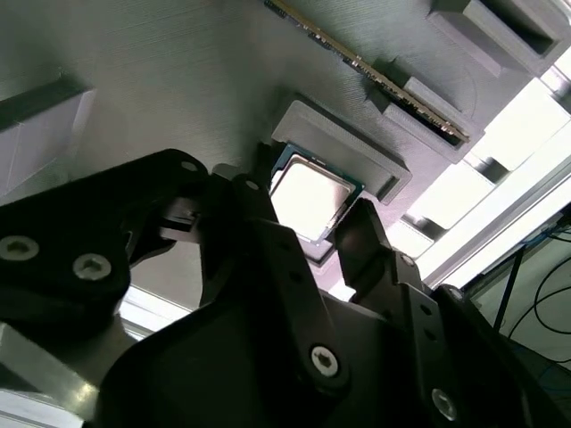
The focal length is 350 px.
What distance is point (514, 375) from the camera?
82 mm

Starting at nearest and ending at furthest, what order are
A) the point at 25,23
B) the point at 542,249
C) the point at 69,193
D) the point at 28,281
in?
the point at 28,281, the point at 69,193, the point at 25,23, the point at 542,249

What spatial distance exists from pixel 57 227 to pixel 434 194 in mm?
154

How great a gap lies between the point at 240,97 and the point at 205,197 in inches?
2.02

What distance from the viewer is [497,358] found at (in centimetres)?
8.7

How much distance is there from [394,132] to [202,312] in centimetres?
11.0

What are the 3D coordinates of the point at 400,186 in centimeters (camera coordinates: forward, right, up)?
(14.7, 4.8, 1.1)

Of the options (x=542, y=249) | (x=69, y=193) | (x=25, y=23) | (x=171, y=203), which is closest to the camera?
(x=69, y=193)

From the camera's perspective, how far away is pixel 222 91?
138mm

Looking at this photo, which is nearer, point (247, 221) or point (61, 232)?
point (61, 232)

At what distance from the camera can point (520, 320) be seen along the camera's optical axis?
1.255 meters

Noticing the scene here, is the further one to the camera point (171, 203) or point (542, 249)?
point (542, 249)

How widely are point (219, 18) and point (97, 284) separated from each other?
0.337 ft

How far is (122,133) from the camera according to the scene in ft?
0.485

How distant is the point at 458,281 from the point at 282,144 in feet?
0.427

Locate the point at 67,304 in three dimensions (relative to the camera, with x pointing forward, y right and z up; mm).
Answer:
(59, -37, -16)

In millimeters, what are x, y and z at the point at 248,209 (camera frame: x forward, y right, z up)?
(102, -10, 1)

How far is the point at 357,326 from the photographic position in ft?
0.276

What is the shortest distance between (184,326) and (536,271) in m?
1.355

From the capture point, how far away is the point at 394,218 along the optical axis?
0.169m

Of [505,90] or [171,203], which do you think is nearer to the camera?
[171,203]

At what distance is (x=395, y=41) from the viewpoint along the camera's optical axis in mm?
127

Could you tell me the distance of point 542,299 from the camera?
1193mm
